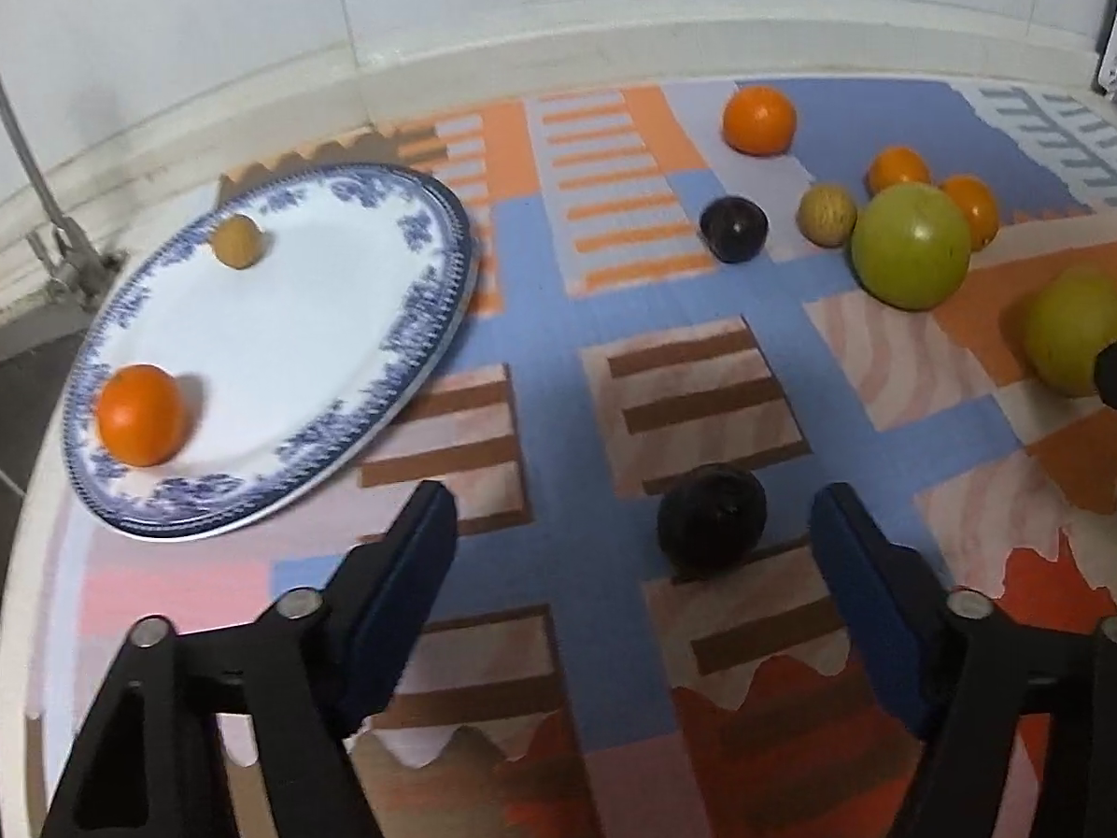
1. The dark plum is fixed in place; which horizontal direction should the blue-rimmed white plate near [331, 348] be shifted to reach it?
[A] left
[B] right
[B]
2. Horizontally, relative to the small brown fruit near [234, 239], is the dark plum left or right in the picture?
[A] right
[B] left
[A]
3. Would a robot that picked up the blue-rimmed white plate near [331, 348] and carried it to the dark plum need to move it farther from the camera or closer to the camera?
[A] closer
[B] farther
[A]
